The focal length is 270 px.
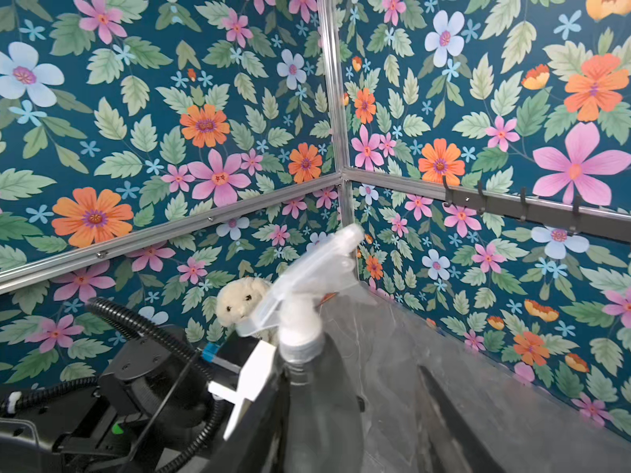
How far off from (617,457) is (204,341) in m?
0.926

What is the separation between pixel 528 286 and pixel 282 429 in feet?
2.079

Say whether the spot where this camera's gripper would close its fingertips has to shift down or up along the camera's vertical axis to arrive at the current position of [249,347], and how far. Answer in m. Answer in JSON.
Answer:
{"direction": "down", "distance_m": 0.034}

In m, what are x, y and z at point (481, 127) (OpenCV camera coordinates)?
(0.333, -0.204, 0.497)

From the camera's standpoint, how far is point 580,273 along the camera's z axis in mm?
441

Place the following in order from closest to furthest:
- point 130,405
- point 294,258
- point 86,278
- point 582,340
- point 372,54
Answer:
point 130,405, point 582,340, point 86,278, point 372,54, point 294,258

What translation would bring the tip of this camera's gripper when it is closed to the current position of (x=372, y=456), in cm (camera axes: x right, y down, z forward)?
(10.4, 35.3, 42.4)

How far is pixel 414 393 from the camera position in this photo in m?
0.080

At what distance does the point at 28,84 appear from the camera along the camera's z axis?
1.587 feet

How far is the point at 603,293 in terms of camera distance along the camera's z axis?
42.3cm

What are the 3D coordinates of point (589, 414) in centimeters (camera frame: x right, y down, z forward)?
(56.3, 34.2, 49.7)

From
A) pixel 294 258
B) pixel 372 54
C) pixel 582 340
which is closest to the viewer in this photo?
pixel 582 340

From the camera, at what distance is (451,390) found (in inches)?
23.42

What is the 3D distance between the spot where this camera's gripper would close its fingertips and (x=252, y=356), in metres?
0.138

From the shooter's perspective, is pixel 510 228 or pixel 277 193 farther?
pixel 277 193

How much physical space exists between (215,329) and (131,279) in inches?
9.98

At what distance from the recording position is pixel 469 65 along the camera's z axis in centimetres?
47.9

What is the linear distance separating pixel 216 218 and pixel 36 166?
12.06 inches

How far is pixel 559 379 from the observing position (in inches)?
20.66

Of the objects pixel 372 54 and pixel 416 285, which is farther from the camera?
pixel 416 285

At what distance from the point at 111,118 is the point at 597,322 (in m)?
0.984

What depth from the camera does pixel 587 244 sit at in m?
0.421

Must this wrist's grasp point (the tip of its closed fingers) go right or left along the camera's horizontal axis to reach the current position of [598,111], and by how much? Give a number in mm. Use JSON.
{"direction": "right", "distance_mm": 415}

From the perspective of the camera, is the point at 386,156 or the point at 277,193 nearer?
the point at 386,156

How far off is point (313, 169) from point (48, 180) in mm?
572

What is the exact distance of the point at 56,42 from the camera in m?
0.487

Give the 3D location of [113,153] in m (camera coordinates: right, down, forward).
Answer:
(-0.395, -0.153, 0.564)
